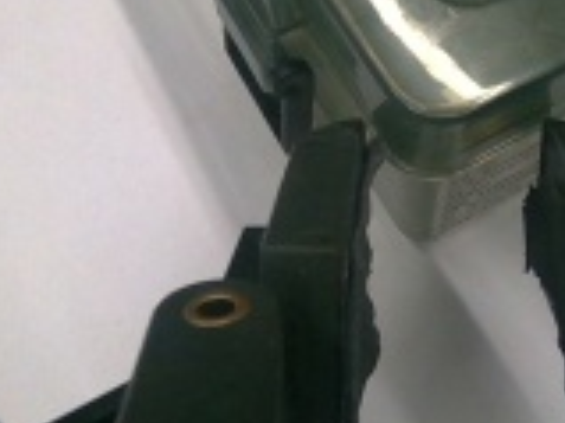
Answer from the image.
Q1. How much is the distance from the spot at pixel 278,207 to the spot at pixel 200,47? Give it in inches. Just the number.
A1. 3.2

Q2. How much is the distance from the spot at pixel 83,129 to the spot at pixel 374,108? Give it in inches. Just the number.
A2. 2.7

Q3. How much is the distance from the spot at pixel 488,275 to the spot at pixel 552,197? Give it in inches. Just the number.
A3. 1.7

Q4. Checking: how far is the spot at pixel 278,207 from my camera right now? Give it in inches. Just the number.
A4. 3.1

Q5. Along the viewing direction, how far away is the spot at pixel 374,108? Give it in inches. Just the number.
A5. 3.9

Q6. Determine whether the spot at pixel 488,275 is located at a distance greater than 8.7in from the camera.
A6. nope

Q7. Which sits further from the lens, the spot at pixel 83,129 or the spot at pixel 360,87?
A7. spot at pixel 83,129

Q8. Estimate the distance from the camera to the spot at pixel 552,197. Give it in inches. Just the number.
A8. 3.4

